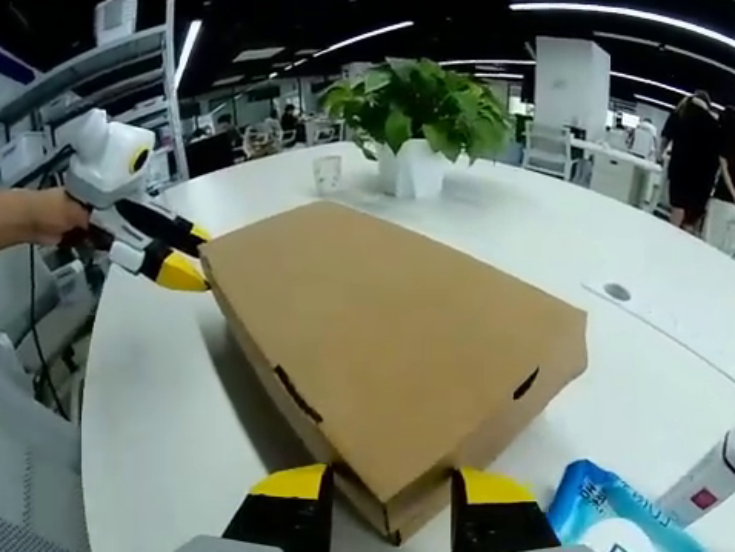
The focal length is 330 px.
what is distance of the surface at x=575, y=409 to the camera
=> Maybe 19.9 cm.
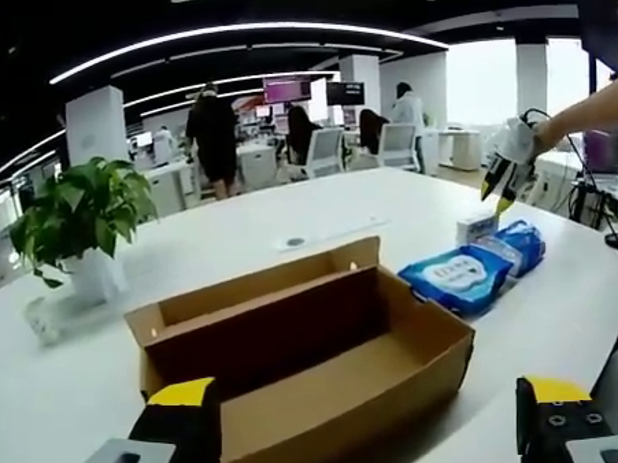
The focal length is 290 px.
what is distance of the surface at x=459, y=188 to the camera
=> Maybe 93.9 cm.
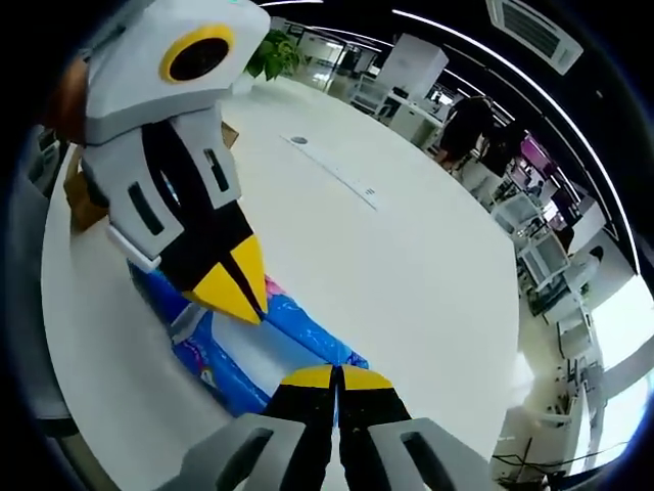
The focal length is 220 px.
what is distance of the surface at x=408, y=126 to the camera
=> Maybe 241.1 cm.
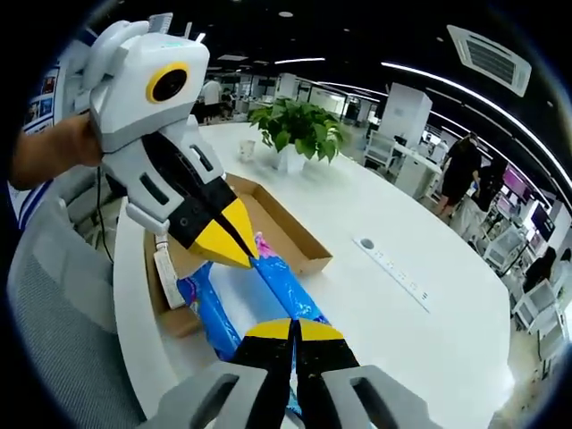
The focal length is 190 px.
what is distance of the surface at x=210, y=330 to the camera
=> Maybe 11.1 cm.
